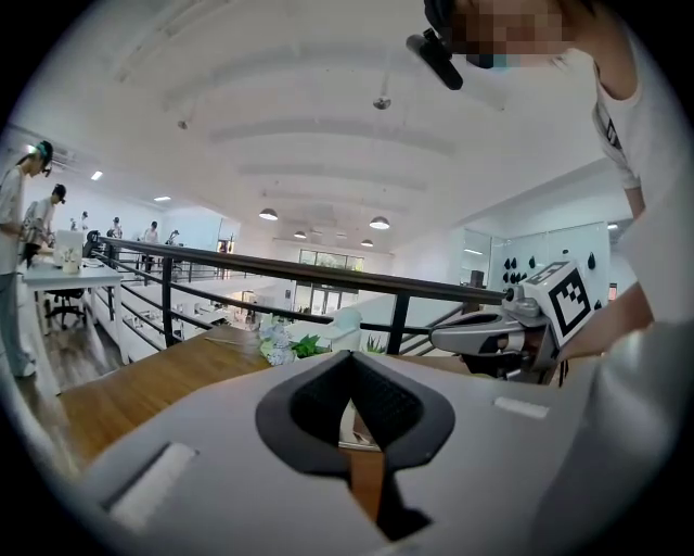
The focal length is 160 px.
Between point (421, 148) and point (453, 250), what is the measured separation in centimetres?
224.9

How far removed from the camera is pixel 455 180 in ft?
9.88

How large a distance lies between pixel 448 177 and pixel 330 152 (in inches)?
107.83

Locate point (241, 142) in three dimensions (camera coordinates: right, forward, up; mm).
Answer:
(-2405, 2641, 2961)

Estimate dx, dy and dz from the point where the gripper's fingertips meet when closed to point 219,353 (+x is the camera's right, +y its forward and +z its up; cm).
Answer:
(-38.2, 26.4, -16.8)

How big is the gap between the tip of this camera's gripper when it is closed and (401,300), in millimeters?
641

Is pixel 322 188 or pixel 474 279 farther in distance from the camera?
pixel 322 188

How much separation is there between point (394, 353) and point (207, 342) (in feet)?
2.45

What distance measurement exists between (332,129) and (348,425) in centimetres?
379.9

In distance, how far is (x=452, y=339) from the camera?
16.2 cm

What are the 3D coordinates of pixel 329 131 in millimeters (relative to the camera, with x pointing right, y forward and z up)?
(-398, 2542, 2770)

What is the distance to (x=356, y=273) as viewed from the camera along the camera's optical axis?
0.68 metres

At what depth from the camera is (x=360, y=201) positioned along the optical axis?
464.7cm

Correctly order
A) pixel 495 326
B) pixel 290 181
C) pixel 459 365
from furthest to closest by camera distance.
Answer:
1. pixel 290 181
2. pixel 459 365
3. pixel 495 326

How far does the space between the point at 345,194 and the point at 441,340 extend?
494.2 centimetres

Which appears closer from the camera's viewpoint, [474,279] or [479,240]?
[474,279]

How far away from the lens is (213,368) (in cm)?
30.6

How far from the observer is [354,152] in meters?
3.02

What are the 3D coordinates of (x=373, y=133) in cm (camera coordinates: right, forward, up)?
(44.2, 248.2, 267.9)

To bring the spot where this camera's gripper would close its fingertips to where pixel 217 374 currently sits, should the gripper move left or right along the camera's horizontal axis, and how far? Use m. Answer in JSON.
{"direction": "left", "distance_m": 0.324}

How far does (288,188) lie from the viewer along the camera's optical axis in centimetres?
432.5

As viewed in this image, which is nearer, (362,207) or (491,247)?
(491,247)

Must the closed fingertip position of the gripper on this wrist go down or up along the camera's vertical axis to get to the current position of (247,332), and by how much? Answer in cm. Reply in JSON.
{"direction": "down", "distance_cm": 15.7}

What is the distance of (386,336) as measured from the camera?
0.74m

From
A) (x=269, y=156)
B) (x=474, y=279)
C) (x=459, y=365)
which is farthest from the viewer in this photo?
(x=269, y=156)

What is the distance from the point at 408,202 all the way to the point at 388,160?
1.63 meters

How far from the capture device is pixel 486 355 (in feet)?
0.46
